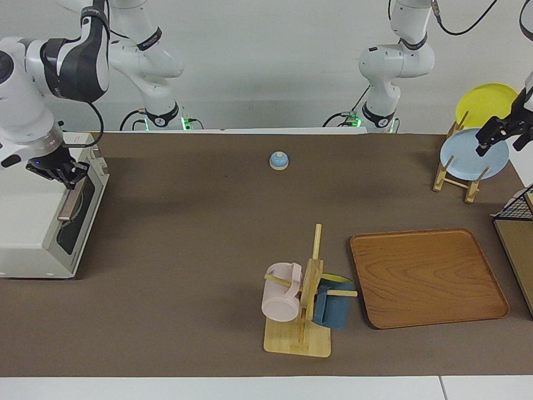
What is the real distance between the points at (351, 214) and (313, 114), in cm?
107.5
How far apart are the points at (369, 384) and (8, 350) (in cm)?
84.7
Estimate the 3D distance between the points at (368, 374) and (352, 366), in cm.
3.9
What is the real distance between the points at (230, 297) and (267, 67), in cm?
124.4
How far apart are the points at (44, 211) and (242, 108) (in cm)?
131.8
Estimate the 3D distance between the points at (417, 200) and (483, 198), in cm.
21.7
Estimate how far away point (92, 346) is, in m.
0.81
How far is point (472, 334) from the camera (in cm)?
84.6
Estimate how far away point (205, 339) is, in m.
0.83
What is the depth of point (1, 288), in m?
0.89
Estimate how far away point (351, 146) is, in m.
1.22
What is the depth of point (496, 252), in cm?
98.0
